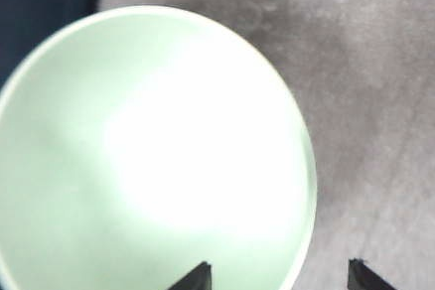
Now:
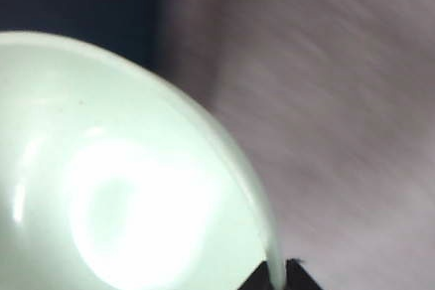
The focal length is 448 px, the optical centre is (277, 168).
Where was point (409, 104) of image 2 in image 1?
[315, 87]
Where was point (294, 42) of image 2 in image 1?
hidden
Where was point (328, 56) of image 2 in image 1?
hidden
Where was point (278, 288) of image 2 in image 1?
on the gripper
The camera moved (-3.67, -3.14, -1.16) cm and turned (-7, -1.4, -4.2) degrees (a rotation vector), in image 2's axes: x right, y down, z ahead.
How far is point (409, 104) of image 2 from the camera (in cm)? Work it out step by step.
Same point in image 1: (315, 87)
Lens distortion: small
Without the rotation = (315, 87) rotated by (7, 1.4, 4.2) degrees = (335, 32)
Disparity in x = 335 - 409 = -74 px
Pixels from centre = 335 - 277 = 58 px
Depth = (focal length · move right - pixels from centre · move ahead) / disparity = (448 · (-3.67) - 58 · (-1.16)) / (-74) = (-1644.16 - (-67.28)) / (-74) = -1576.88 / (-74) = 21.3 cm
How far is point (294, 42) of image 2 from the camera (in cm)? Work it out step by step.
Same point in image 1: hidden, so can't triangulate
Depth ≈ 22.3 cm
